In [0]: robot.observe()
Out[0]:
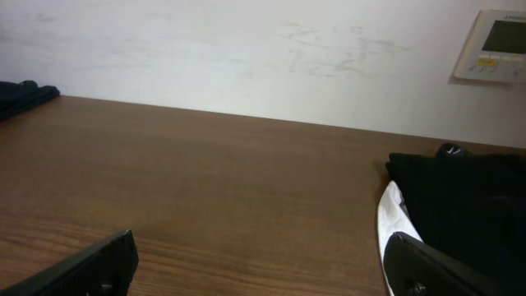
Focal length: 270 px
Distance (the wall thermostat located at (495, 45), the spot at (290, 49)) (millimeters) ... 381
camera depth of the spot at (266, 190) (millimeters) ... 391
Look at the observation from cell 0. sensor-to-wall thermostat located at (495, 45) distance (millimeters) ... 492
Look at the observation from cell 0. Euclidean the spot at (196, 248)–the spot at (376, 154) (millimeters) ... 382
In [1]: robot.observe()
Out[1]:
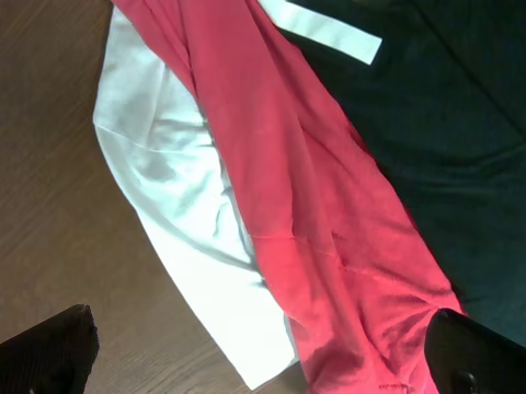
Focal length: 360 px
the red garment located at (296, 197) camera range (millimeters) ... 218
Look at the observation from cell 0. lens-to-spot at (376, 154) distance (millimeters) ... 516
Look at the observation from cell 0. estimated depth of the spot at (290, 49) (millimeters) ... 552
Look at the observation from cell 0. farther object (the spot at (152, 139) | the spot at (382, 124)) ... spot at (382, 124)
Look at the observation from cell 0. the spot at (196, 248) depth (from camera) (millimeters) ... 297
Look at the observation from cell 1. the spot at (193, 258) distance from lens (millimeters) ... 248
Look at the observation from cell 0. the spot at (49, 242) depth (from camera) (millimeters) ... 289
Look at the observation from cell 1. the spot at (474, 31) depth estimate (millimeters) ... 194
